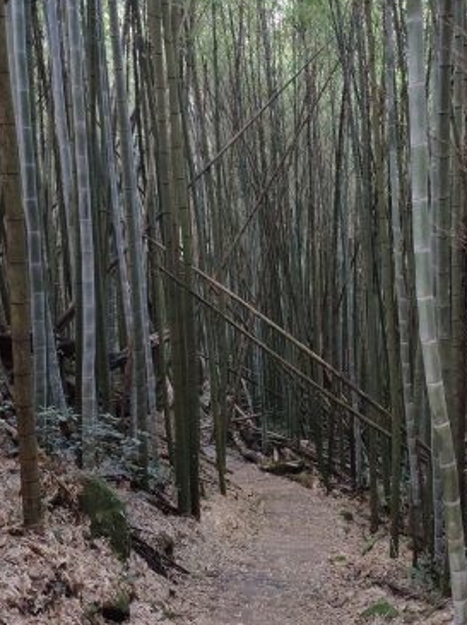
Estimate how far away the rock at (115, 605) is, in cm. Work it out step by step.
Endpoints: (120, 590), (120, 624)
Actual size: about 13.5 cm
Size in the image = 624 - 590 = 34 px
Focal length: about 770 px
Distance from the camera = focal length * actual size / size in the image = 770 * 13.5 / 34 = 305.7 cm
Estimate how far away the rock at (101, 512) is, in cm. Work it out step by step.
Endpoints: (89, 474), (124, 560)
Actual size: about 43.2 cm
Size in the image = sqrt((124 - 89)^2 + (560 - 474)^2) = 93 px
Distance from the camera = focal length * actual size / size in the image = 770 * 43.2 / 93 = 357.7 cm
